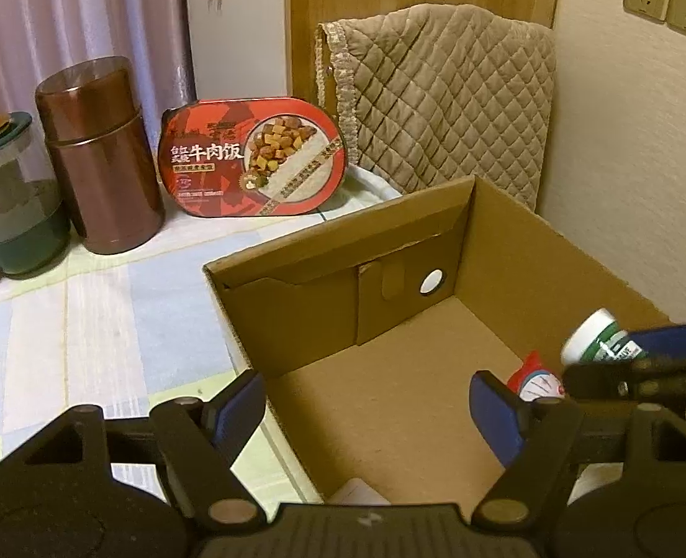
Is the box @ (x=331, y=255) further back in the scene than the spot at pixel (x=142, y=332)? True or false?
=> False
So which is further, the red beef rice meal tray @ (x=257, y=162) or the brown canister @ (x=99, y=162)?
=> The red beef rice meal tray
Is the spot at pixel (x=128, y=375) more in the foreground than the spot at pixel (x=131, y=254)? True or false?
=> True
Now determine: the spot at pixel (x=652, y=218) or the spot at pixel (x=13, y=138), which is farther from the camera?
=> The spot at pixel (x=652, y=218)
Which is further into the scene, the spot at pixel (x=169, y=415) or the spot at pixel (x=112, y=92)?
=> The spot at pixel (x=112, y=92)
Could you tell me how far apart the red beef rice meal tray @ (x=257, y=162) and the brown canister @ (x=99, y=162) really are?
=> About 16.8 centimeters
